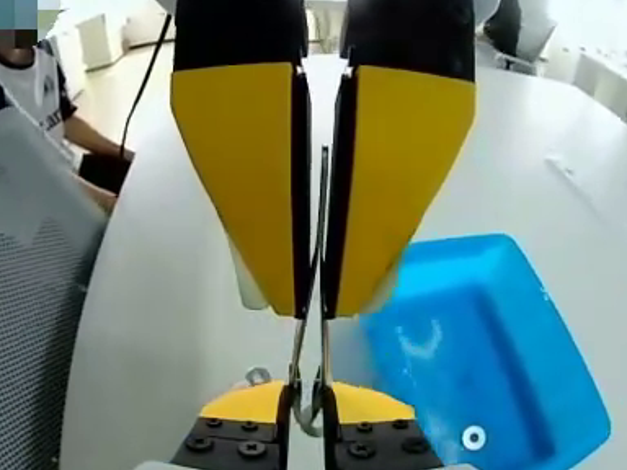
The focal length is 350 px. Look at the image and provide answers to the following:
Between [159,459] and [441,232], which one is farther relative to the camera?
[441,232]

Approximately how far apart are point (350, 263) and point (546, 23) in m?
2.634

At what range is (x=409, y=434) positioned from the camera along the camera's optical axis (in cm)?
7.4

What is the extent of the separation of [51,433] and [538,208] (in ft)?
1.687

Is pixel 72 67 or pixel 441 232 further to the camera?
pixel 72 67

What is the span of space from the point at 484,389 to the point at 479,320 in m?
0.056

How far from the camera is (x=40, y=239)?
22.4 cm

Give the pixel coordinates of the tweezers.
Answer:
(317, 255)

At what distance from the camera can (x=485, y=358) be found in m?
0.211

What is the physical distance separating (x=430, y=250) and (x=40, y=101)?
84.1cm

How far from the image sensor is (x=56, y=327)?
0.217 m

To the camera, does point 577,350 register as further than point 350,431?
Yes

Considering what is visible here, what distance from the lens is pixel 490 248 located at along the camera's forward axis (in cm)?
23.0

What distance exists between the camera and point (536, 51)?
1.653 meters

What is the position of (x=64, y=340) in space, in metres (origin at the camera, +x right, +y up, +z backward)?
(-0.204, -0.087, -0.220)

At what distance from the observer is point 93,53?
2.795 m

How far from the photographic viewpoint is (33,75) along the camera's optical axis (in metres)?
0.506

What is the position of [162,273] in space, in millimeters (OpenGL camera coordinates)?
(-121, -31, -258)
